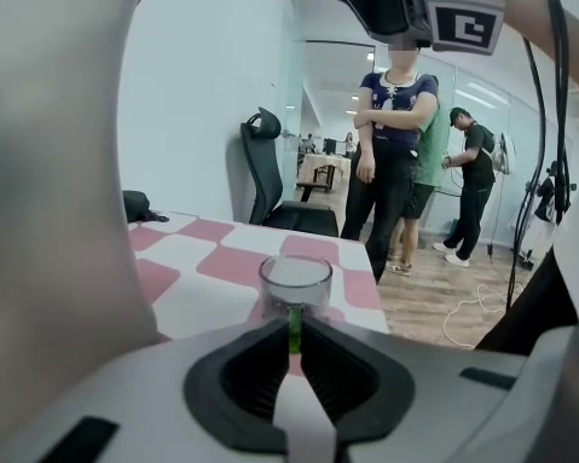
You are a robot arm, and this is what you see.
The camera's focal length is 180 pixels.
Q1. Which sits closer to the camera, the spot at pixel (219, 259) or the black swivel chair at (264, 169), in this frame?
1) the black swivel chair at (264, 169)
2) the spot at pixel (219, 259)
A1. 2

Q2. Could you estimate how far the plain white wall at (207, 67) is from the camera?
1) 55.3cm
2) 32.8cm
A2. 1

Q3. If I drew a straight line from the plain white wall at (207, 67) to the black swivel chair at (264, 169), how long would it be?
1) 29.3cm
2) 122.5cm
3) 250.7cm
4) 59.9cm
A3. 4

